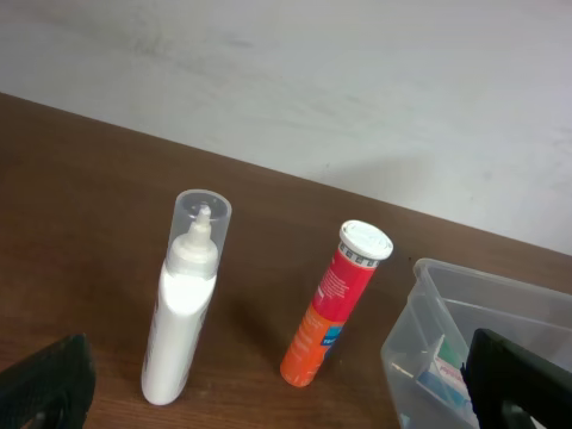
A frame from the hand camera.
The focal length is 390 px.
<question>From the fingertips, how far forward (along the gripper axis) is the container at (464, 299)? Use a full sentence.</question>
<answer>The container at (464, 299) lies ahead of the gripper tips, along the gripper axis, by 192 mm.</answer>
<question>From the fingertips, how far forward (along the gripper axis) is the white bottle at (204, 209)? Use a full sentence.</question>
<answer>The white bottle lies ahead of the gripper tips, along the gripper axis, by 111 mm.</answer>
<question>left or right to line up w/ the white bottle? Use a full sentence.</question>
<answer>For alignment with the white bottle, the direction of travel is left.</answer>
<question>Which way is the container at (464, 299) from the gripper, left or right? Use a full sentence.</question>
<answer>To bring the tool in line with the container at (464, 299), nudge it right.</answer>
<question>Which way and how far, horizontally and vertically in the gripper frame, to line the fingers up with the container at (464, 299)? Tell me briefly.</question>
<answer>Go 154 mm to the right and 136 mm down.</answer>
